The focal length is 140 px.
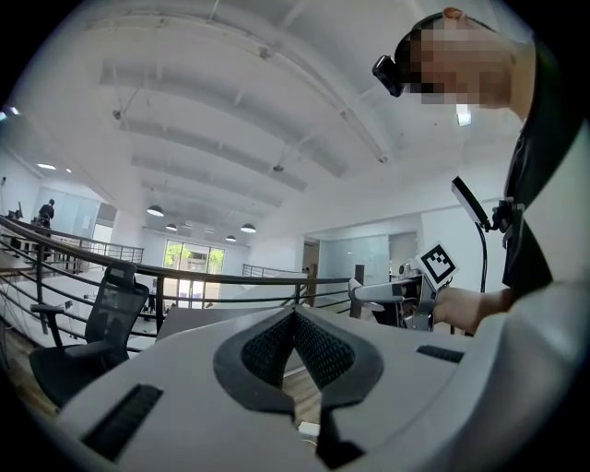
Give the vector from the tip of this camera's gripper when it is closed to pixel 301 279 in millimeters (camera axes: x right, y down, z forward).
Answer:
(82, 466, 1597)

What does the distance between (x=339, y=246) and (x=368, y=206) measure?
287.9cm

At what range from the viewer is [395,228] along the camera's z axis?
386.7 cm

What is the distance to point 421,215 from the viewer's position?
2012mm

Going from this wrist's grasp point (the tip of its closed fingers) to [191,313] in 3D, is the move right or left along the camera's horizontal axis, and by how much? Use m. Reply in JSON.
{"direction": "left", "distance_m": 0.746}

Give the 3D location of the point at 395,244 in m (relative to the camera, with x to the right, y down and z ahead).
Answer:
(3.321, 0.209, 4.052)

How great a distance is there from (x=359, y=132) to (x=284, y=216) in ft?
12.677

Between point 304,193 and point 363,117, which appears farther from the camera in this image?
point 304,193

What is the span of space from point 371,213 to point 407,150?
1590mm

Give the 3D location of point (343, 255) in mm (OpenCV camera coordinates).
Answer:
(1931, 692, 5351)

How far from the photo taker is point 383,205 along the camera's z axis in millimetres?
2611

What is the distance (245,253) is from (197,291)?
4066 mm

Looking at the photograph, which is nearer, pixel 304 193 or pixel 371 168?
pixel 371 168

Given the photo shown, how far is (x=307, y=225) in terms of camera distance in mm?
4311

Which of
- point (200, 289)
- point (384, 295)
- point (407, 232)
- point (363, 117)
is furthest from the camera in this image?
point (200, 289)

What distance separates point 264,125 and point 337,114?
1.372 m

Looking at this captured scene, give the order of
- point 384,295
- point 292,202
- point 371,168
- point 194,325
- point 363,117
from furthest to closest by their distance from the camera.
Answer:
point 292,202 > point 371,168 > point 363,117 > point 194,325 > point 384,295

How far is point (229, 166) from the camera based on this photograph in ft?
12.228

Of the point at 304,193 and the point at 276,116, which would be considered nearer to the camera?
the point at 276,116

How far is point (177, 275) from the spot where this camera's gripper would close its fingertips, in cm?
128.2

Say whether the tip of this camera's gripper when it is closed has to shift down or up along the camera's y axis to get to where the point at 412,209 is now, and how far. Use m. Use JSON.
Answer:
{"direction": "up", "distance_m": 0.590}

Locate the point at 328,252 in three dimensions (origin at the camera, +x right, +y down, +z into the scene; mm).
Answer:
(1455, 590, 5877)

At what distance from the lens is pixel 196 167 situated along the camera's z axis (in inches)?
145.96

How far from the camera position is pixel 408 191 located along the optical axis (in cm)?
221.4

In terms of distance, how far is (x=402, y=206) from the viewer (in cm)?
228.8

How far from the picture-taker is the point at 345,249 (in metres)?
5.346

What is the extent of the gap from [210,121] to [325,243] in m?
5.695
